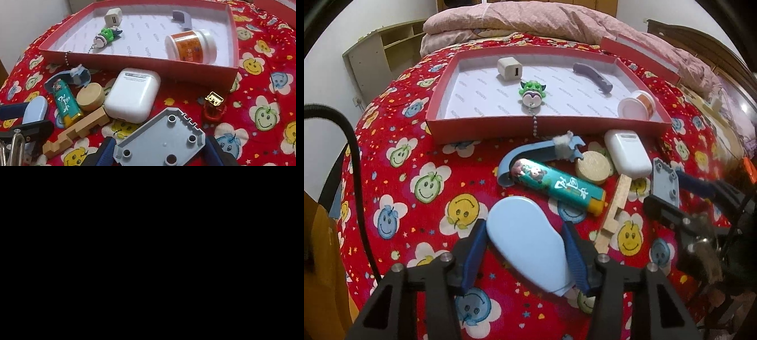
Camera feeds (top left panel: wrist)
- What's the distance between the orange label @ (x=191, y=45) and the grey plastic plate @ (x=160, y=150), in centimetres? Answer in a sentence.
- The orange label @ (x=191, y=45) and the grey plastic plate @ (x=160, y=150) sit about 9 centimetres from each other.
- I'm about to grab the white earbud case @ (x=132, y=97). How wide is it, in centimetres? Answer in a sentence.
- The real-world width of the white earbud case @ (x=132, y=97) is close to 4 centimetres.
- What's the camera depth reading for the orange label @ (x=191, y=45), in centimetres? Answer in a sentence.
- The scene depth at the orange label @ (x=191, y=45) is 13 centimetres.
